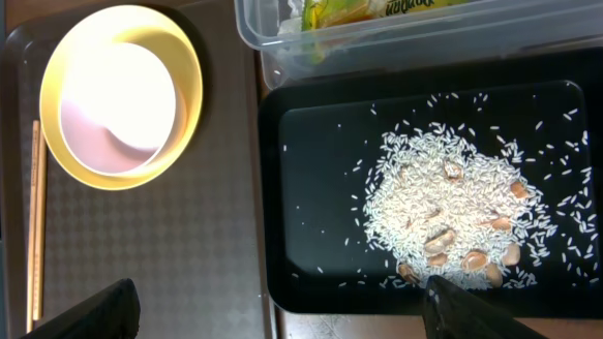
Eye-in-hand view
### From this vantage point, how far off is the brown serving tray @ <168, 234> (cm)? Leave out the unit.
33.7

### Which direction, left or right, aligns the end effector with the brown serving tray @ <168, 234>?
left

### Moving forward 9.5 cm along where it's aimed, does the hand stay short of the black tray @ <556, 82>? Yes or no?
Yes

